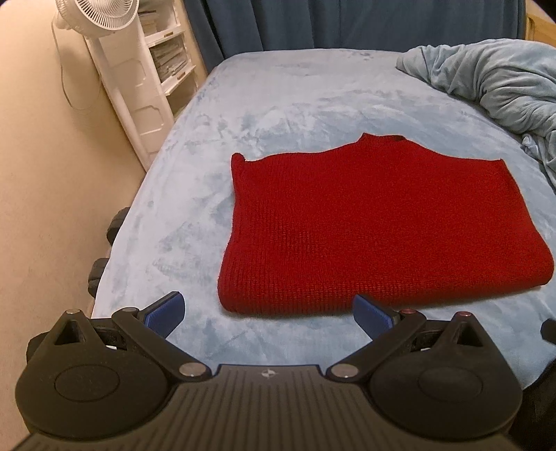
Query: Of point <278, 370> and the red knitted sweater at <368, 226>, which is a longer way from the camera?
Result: red knitted sweater at <368, 226>
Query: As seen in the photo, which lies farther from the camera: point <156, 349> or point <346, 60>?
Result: point <346, 60>
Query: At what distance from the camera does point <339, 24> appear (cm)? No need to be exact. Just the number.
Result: 99
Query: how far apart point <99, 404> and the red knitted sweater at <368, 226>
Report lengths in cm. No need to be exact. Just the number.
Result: 32
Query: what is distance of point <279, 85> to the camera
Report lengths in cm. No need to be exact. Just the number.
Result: 77
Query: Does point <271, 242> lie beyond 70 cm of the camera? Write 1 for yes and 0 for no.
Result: 0
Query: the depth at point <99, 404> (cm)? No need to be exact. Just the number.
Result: 4
